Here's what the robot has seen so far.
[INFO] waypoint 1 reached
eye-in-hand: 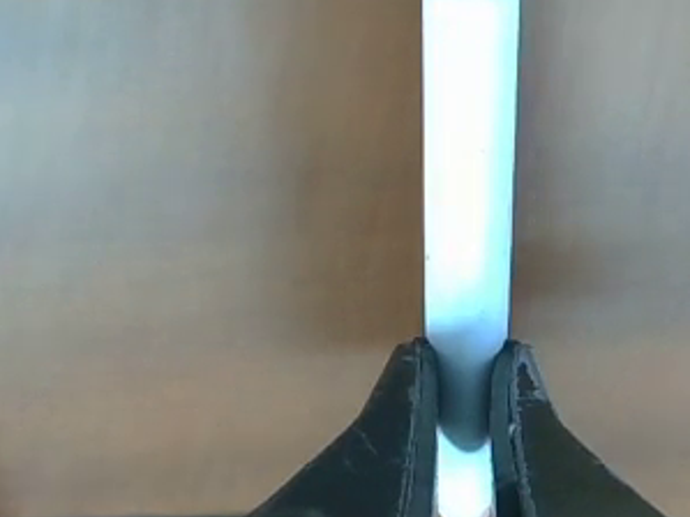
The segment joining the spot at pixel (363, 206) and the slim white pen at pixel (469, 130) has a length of three centimetres.
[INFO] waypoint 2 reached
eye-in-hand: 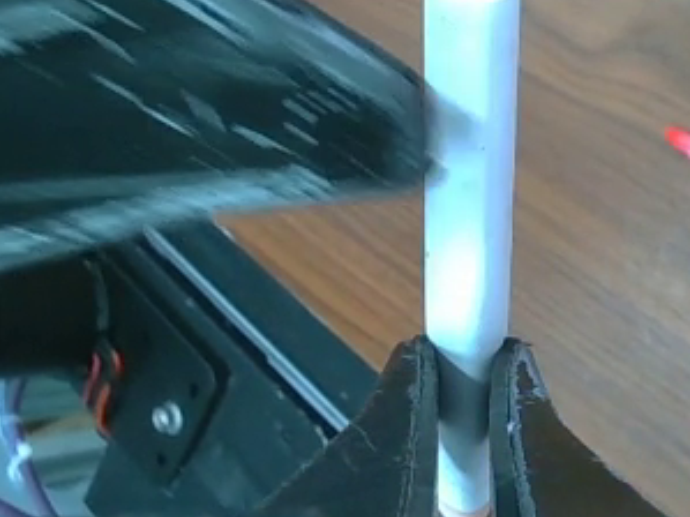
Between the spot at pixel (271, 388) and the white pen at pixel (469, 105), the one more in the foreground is the white pen at pixel (469, 105).
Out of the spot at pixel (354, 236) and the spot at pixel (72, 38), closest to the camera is the spot at pixel (72, 38).
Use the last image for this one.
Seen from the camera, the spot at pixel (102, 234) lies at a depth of ten centimetres.
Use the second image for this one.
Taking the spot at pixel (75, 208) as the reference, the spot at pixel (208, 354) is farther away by thirty-two centimetres.
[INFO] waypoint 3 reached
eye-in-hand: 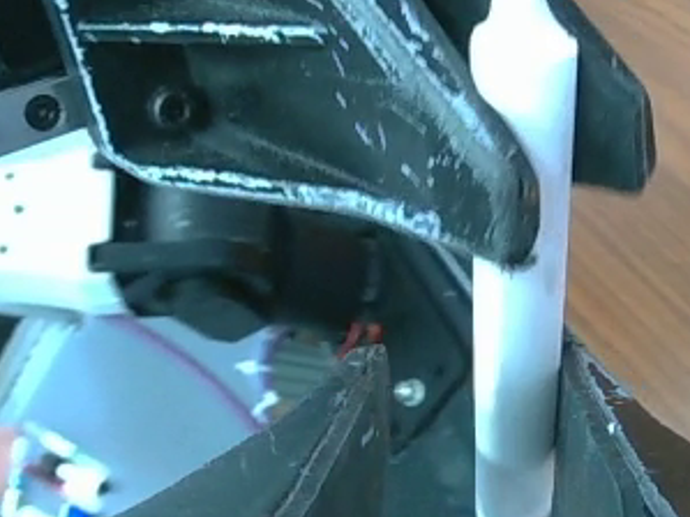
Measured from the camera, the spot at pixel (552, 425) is thirteen centimetres away.
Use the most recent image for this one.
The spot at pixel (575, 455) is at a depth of eleven centimetres.
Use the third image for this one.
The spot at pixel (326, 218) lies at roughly forty-seven centimetres from the camera.
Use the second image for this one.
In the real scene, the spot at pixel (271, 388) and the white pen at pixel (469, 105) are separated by thirty centimetres, point to point.
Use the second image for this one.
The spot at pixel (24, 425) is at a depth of fifty-two centimetres.
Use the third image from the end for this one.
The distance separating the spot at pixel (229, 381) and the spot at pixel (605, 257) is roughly seven centimetres.
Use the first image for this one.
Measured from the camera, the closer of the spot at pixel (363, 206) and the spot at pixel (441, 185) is the spot at pixel (441, 185).
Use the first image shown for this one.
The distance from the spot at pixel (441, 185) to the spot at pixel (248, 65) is three centimetres.
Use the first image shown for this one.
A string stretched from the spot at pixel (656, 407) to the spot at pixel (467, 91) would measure eight centimetres.
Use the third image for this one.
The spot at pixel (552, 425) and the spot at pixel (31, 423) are seventy-five centimetres apart.
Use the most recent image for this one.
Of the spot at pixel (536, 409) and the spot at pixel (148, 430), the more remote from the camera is the spot at pixel (148, 430).
